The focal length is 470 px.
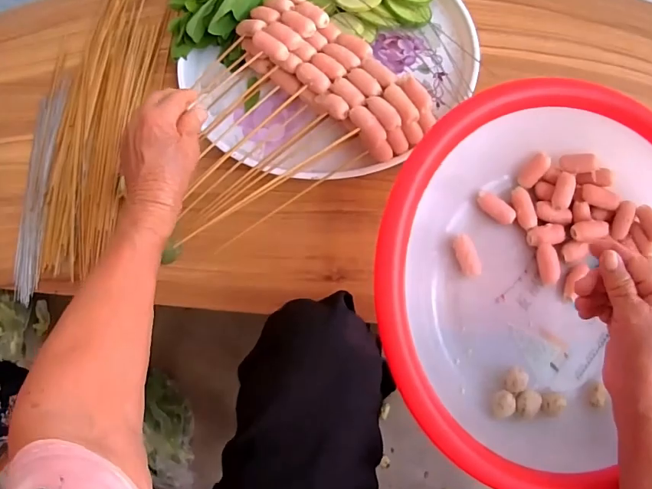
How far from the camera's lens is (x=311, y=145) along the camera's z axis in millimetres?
498

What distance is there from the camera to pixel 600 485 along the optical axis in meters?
0.319

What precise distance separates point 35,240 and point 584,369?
0.677m

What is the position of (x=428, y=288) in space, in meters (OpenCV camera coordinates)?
(0.099, 0.041, 0.445)

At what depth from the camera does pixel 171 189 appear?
37.0 cm

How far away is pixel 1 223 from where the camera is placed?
547 millimetres

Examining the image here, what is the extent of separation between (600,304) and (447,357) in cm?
16.2

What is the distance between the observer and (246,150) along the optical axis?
1.644 ft

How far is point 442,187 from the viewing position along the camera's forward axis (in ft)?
1.519

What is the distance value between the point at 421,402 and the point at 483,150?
276 mm

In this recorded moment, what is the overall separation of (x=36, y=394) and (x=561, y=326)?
47.8 centimetres

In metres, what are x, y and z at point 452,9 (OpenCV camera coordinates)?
(0.160, -0.297, 0.525)

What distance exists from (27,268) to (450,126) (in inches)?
20.72

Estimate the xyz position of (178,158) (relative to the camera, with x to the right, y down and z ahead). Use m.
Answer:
(-0.123, -0.074, 0.380)

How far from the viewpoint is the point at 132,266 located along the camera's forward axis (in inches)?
12.84

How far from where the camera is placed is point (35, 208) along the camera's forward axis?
0.542 metres

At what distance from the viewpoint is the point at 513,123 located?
0.472 m

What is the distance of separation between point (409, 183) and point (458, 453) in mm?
215
